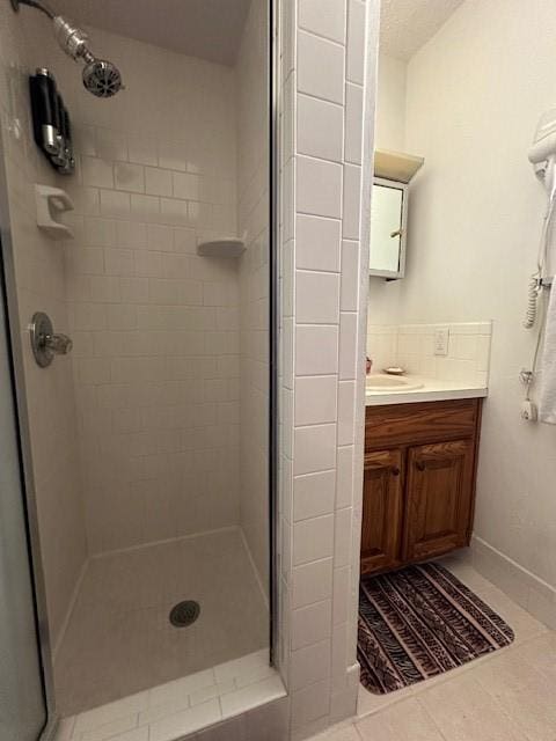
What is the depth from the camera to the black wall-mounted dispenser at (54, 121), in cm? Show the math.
Opposite edges: (45, 68), (57, 172)
Actual size across the view ≈ 34.5 cm
Size in pixels = √((57 − 45)² + (172 − 68)²) = 105 px
Focal length ≈ 310 px
Depth = focal length × actual size ÷ size in pixels = 310 × 34.5 ÷ 105 = 101.9 cm
